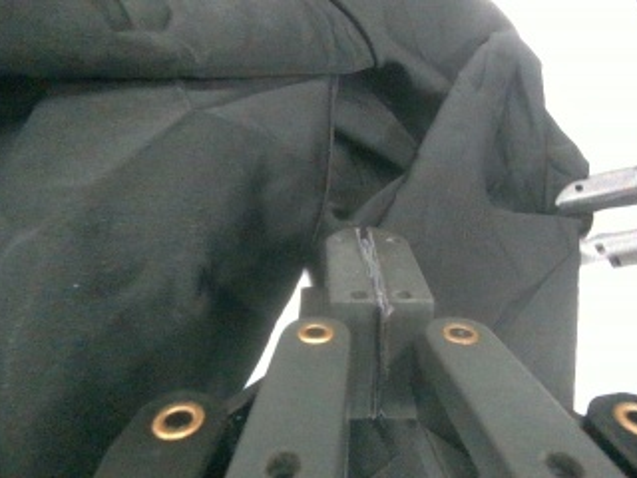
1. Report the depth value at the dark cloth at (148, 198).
Roughly 0.078 meters.
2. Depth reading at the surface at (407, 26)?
0.154 meters.
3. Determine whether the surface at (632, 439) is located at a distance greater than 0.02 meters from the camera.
Yes.
